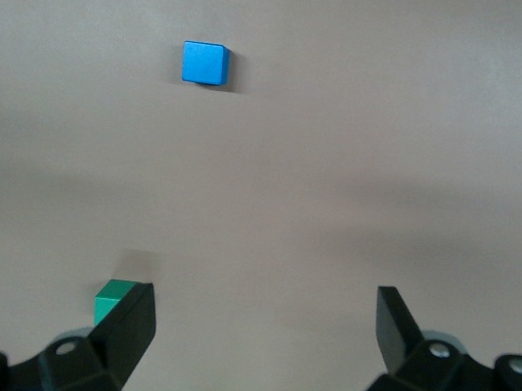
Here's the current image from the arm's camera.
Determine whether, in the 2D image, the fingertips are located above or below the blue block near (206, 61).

below

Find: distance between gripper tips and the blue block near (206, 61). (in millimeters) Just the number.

365

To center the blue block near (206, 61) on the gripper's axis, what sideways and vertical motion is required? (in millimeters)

left 95 and up 143

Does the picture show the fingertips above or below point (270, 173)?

below

